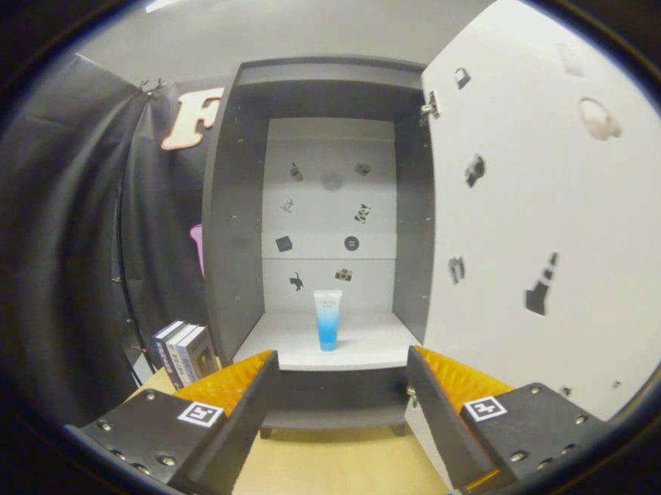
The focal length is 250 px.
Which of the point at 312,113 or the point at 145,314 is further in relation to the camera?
the point at 145,314

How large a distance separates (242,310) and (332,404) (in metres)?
0.32

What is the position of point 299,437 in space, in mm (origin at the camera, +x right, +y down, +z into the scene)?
(-86, 535, 430)

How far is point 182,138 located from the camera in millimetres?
705

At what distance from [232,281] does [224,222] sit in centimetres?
12.0

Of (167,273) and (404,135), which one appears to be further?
(167,273)

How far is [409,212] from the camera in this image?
1.731 feet

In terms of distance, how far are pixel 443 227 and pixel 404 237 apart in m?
0.20

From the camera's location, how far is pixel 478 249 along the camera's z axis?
26.3 cm

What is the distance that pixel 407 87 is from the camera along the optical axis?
0.36 meters

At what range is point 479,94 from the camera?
0.713 feet

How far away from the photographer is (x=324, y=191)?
2.033 feet

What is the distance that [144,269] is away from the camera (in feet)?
2.37

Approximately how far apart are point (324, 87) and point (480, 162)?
0.34 meters

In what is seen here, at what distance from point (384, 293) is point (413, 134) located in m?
0.46

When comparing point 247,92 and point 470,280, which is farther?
point 247,92

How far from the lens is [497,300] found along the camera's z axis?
22.0cm

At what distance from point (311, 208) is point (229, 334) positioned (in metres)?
0.40

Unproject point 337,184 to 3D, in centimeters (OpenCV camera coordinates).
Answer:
(1.7, -18.8, 62.1)

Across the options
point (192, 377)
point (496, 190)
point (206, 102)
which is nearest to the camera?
point (496, 190)

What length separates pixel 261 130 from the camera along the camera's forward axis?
0.53 metres

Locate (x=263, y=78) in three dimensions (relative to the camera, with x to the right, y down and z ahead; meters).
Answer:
(-0.126, -0.349, 0.331)

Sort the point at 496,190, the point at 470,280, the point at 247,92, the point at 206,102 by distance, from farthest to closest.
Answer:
the point at 206,102 → the point at 247,92 → the point at 470,280 → the point at 496,190
